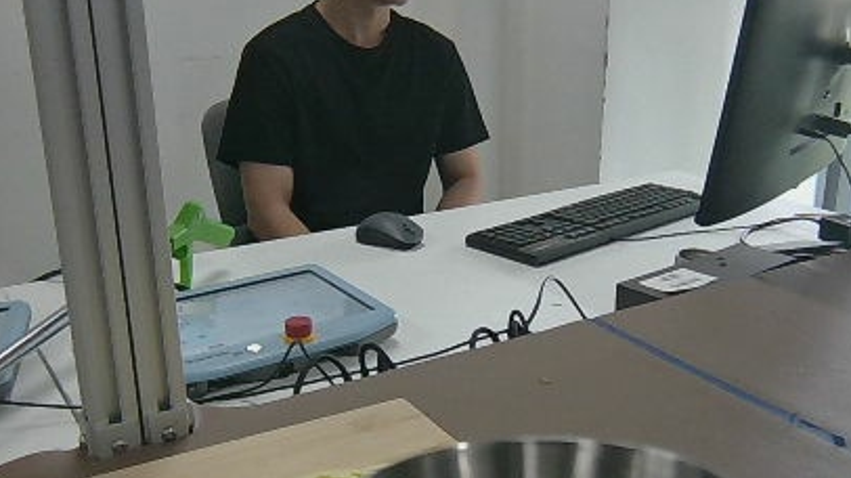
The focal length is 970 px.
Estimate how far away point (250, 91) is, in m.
1.735
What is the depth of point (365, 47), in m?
1.801
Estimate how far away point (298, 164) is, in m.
1.776
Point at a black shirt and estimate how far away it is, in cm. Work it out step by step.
Pixel: (361, 120)
Endpoints: (255, 38), (428, 171)
Size in the image = sqrt((428 - 255)^2 + (171 - 38)^2) = 218 px
Actual size: about 40.1 cm
Depth = focal length * actual size / size in the image = 970 * 40.1 / 218 = 178.4 cm
